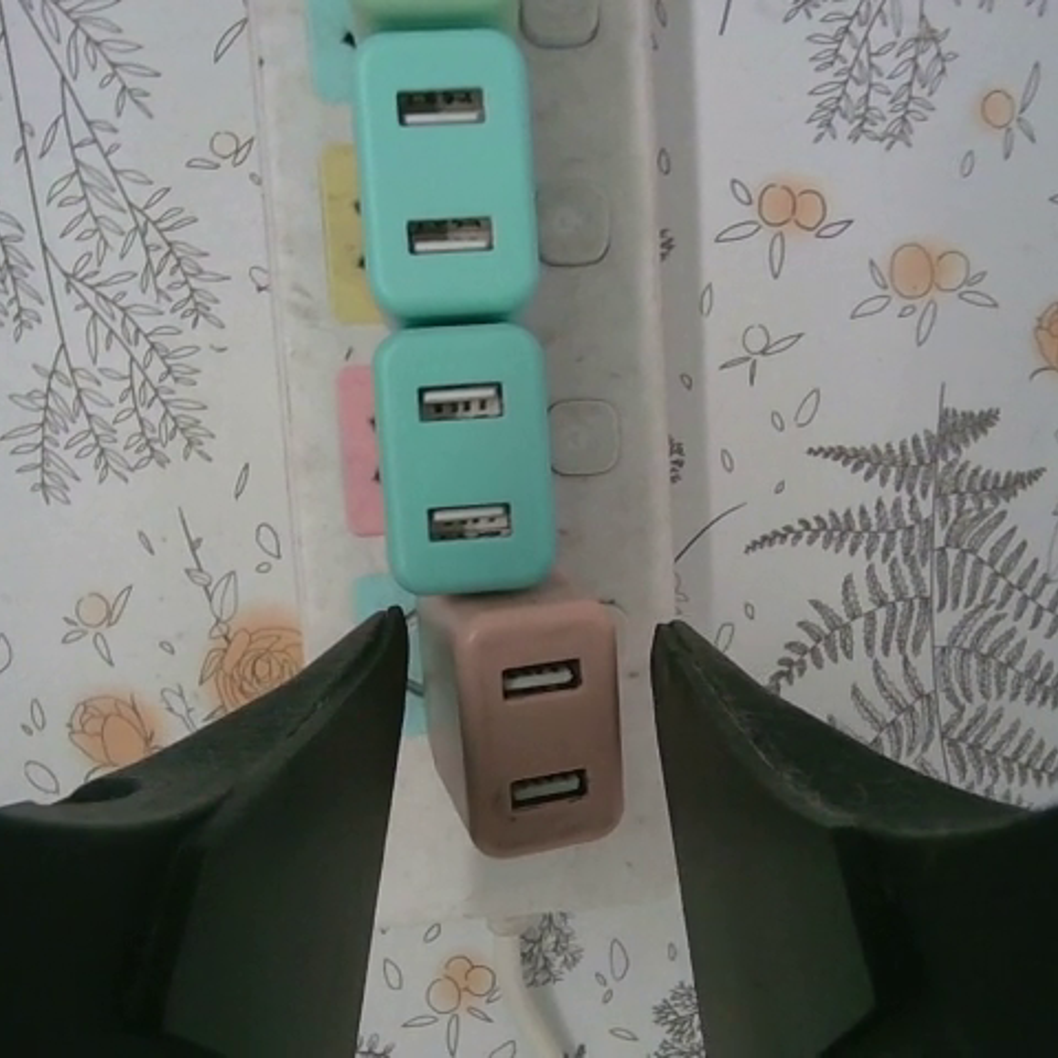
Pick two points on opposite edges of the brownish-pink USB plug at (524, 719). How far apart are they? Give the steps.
Actual size: about 3.9 cm
Edge pixels: (519, 598), (530, 852)
Size in pixels = sqrt((530 - 519)^2 + (852 - 598)^2) = 254 px
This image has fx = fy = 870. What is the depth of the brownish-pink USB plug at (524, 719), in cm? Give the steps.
Distance = focal length * actual size / size in pixels = 870 * 3.9 / 254 = 13.4 cm
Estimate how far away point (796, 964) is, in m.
0.068
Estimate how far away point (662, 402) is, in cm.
17.7
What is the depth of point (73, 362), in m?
0.195
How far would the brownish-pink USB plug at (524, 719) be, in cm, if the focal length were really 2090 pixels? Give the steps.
Distance = focal length * actual size / size in pixels = 2090 * 3.9 / 254 = 32.1 cm
